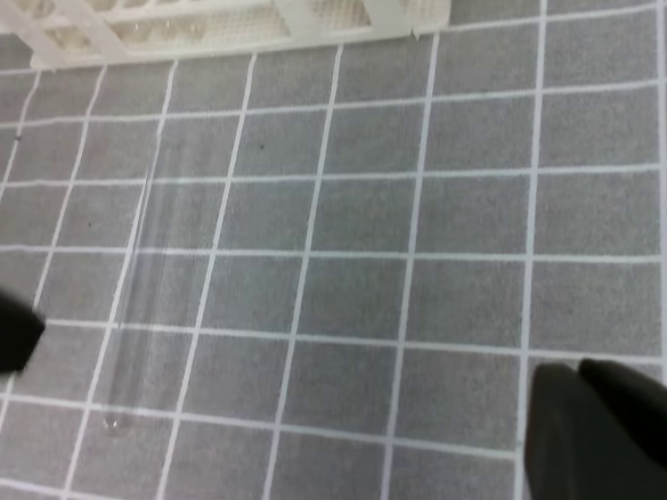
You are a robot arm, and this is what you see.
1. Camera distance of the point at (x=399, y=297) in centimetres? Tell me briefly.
28.8 cm from the camera.
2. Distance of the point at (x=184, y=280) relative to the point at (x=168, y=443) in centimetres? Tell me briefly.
Roughly 7.5 cm.
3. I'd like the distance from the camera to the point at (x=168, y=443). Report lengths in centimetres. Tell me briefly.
It's 29.5 cm away.
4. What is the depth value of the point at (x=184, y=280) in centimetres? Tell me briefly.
It's roughly 32.4 cm from the lens.
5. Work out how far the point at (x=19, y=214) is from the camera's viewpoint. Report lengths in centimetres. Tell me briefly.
37.2 cm, roughly.
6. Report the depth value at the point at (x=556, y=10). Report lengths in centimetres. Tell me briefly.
The camera is 31.8 cm from the point at (x=556, y=10).
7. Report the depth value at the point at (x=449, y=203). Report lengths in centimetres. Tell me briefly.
It's about 29.8 cm away.
